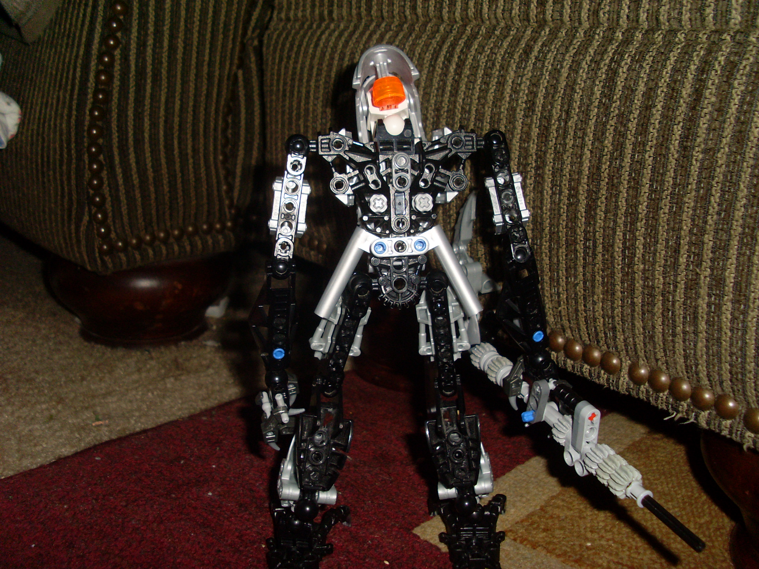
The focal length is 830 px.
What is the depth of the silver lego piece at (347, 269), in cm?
33.4
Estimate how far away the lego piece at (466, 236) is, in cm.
44.0
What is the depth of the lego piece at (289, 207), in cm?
33.8
